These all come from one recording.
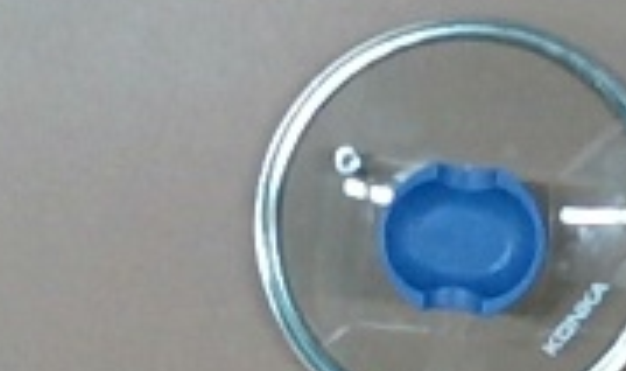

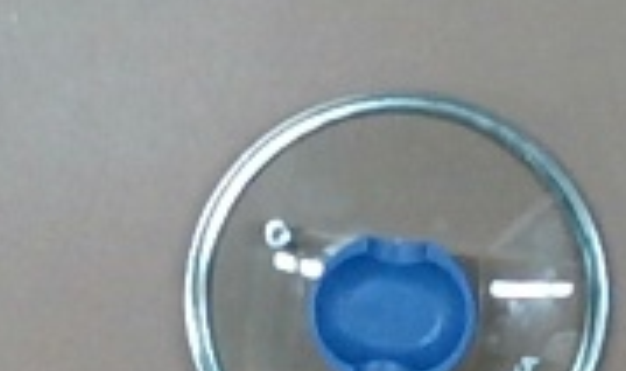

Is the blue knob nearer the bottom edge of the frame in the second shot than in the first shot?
Yes
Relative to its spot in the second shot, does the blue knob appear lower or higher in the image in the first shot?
Higher
